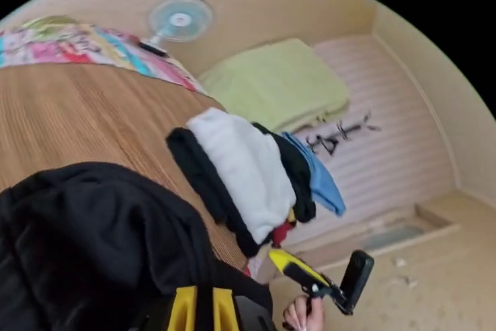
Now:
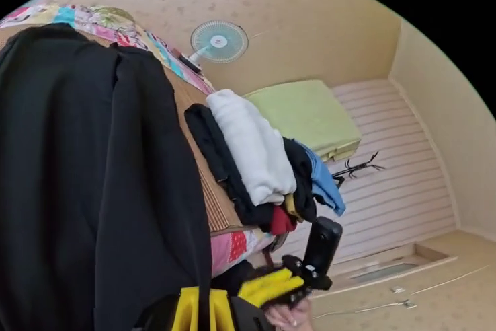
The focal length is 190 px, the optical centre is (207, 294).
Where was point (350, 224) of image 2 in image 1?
[348, 187]
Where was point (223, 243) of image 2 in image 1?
hidden
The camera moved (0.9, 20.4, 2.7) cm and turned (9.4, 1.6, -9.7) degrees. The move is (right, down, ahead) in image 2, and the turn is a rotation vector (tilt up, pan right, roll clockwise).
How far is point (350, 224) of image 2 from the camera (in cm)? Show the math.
Same point in image 1: (348, 187)
Lens distortion: too large to triangulate
Depth ≈ 196.4 cm
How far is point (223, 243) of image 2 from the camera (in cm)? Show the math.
Same point in image 1: hidden, so can't triangulate
Depth ≈ 41.0 cm
